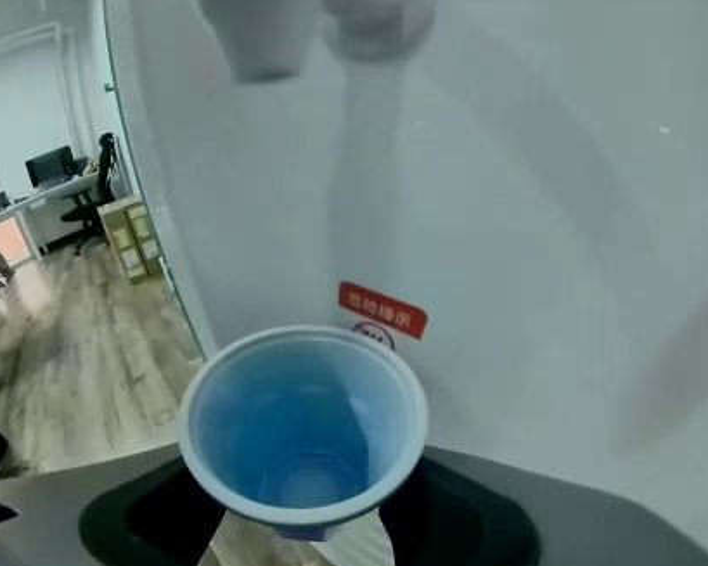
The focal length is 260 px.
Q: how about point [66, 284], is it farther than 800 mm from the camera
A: Yes.
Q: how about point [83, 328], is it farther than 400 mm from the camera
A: Yes.
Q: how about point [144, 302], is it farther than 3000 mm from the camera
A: No.
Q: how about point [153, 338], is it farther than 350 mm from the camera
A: Yes.
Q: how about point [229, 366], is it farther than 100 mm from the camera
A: No.
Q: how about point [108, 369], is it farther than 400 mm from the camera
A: Yes.
